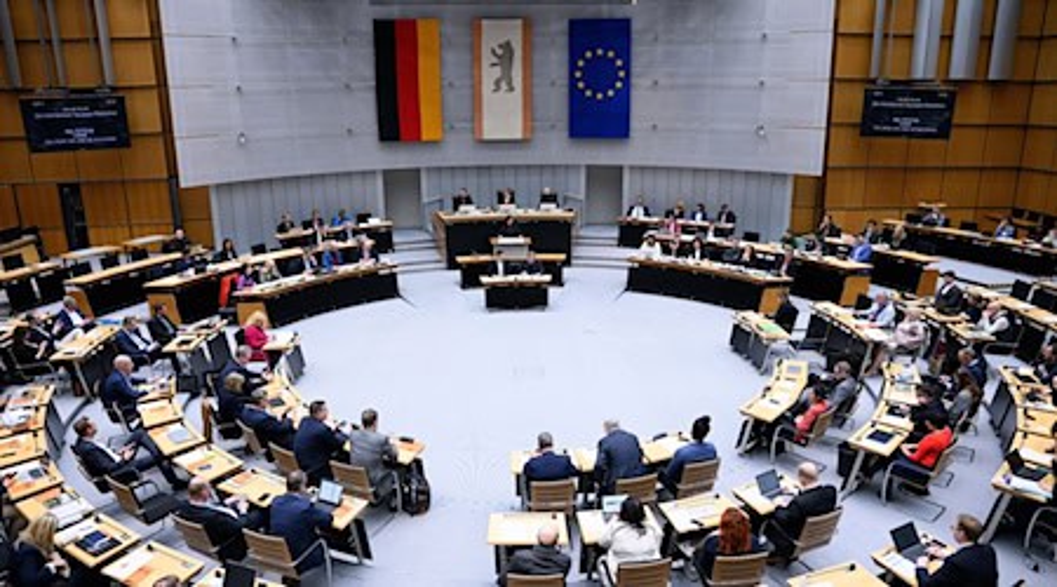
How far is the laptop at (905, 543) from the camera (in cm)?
658.6
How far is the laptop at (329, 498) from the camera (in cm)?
718.8
